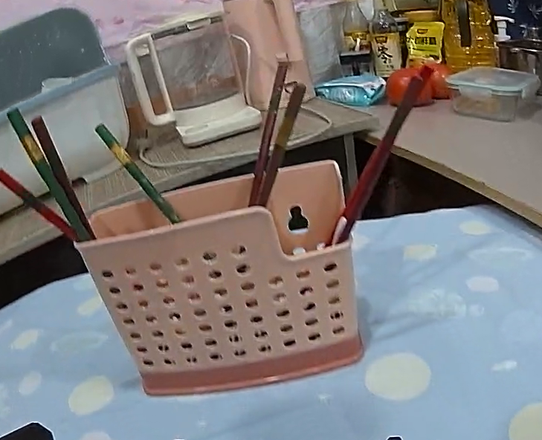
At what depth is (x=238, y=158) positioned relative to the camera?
67.3cm

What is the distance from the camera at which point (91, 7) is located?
84.1 cm

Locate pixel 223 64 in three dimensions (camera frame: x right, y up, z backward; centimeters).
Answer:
(-10.5, 35.2, -98.8)

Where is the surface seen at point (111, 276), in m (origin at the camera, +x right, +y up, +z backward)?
(-0.113, -0.036, -0.311)

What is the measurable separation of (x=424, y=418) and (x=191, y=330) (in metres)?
0.177

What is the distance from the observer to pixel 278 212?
13.86 inches

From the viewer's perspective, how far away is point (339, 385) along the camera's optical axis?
0.325 meters

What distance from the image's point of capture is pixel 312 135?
0.680 m

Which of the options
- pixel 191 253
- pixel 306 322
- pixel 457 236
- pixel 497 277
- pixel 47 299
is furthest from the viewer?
pixel 47 299

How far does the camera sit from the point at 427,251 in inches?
18.52

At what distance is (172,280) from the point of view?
0.999 ft

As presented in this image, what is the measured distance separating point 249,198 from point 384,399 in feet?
0.579

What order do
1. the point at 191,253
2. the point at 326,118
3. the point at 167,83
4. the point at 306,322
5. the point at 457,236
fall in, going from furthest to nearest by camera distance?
the point at 167,83 → the point at 326,118 → the point at 457,236 → the point at 306,322 → the point at 191,253

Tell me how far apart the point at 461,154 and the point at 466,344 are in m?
0.357

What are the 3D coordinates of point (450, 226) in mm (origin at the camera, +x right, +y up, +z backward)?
(208, 0, -514)

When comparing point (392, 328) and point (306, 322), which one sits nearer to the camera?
point (306, 322)

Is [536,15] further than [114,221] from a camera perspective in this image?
Yes

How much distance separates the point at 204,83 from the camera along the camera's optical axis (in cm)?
99.1

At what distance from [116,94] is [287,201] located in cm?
49.1

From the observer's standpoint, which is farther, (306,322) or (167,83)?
(167,83)

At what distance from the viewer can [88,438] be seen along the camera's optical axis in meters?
0.321

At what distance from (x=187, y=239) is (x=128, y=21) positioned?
78.3 centimetres

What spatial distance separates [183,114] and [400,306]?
54.8cm
